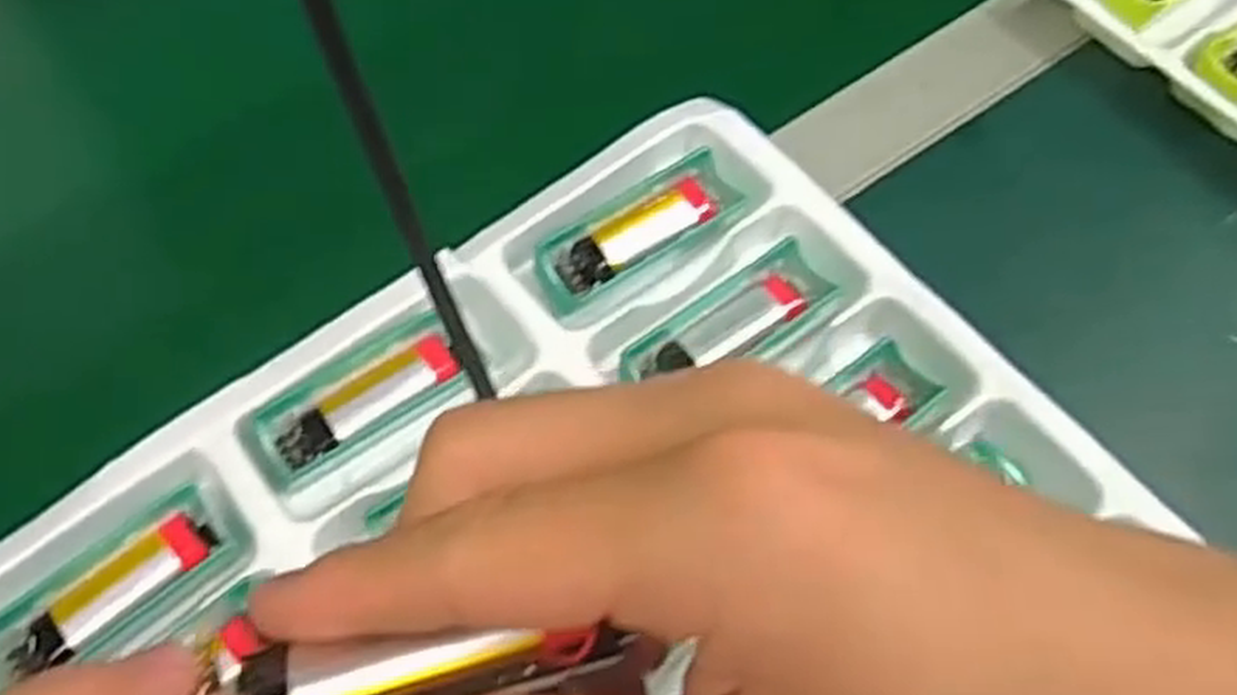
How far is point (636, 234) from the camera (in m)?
0.393
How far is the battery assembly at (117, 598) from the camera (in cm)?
33.6
